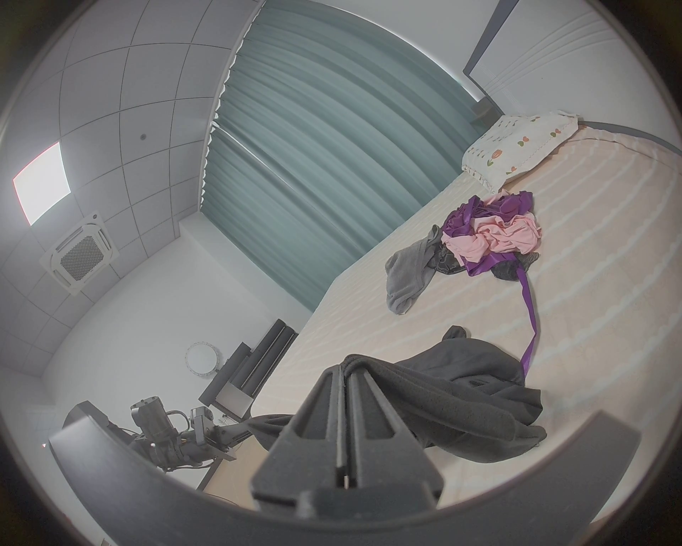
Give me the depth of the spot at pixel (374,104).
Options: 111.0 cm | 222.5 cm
111.0 cm
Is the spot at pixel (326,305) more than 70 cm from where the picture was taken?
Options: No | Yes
Yes
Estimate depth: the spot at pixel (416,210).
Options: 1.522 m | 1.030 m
1.522 m
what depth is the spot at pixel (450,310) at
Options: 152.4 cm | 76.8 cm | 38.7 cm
38.7 cm
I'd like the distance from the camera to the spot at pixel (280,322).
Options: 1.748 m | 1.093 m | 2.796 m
2.796 m
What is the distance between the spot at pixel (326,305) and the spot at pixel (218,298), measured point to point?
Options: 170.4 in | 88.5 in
88.5 in
